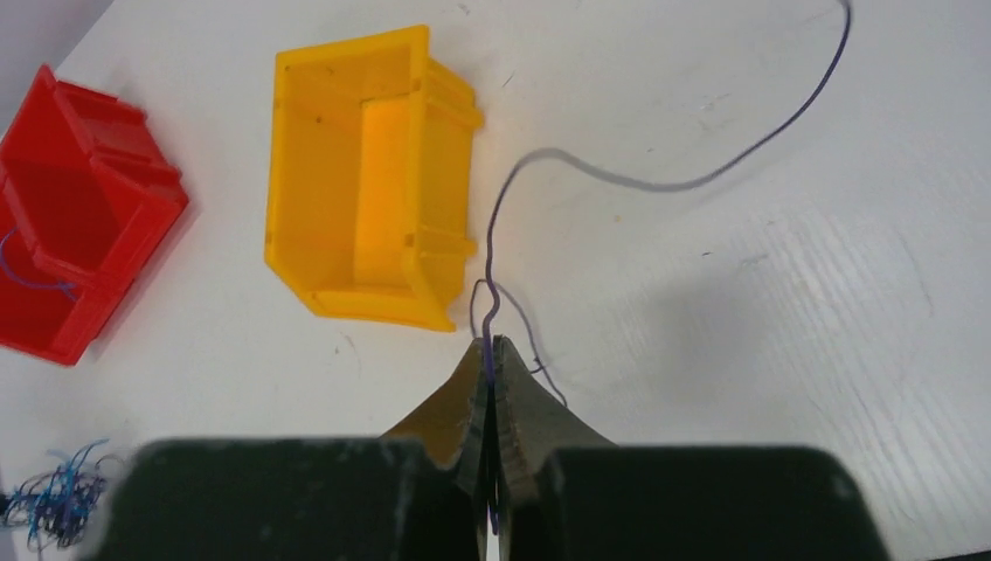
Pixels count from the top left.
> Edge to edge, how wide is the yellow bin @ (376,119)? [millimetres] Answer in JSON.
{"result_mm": 129}
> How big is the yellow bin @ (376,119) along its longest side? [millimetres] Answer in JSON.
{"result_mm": 184}
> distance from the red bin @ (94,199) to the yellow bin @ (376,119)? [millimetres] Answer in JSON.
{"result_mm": 371}
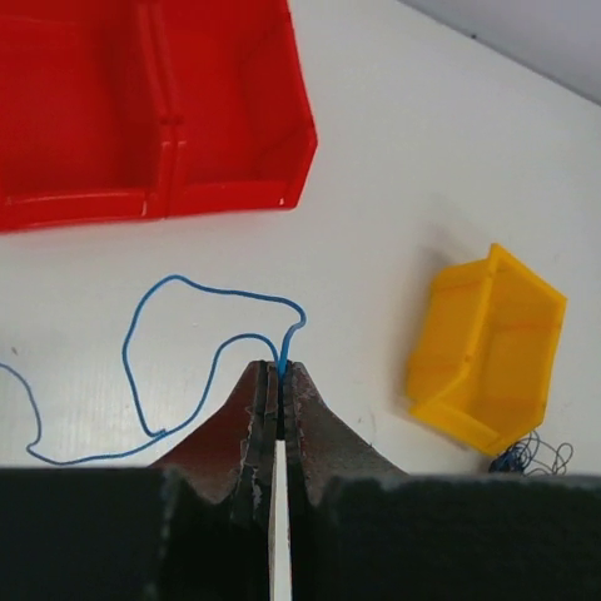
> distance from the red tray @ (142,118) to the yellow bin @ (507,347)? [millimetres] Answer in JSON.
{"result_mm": 433}
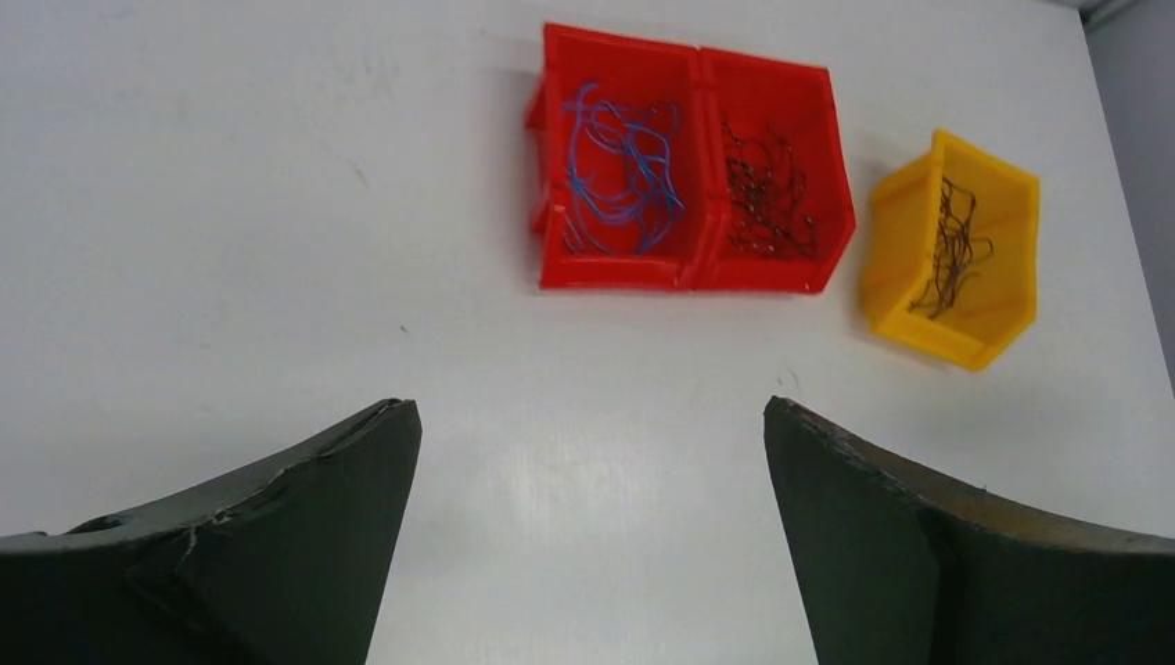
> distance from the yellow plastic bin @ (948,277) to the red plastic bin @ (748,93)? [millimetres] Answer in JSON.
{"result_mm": 259}
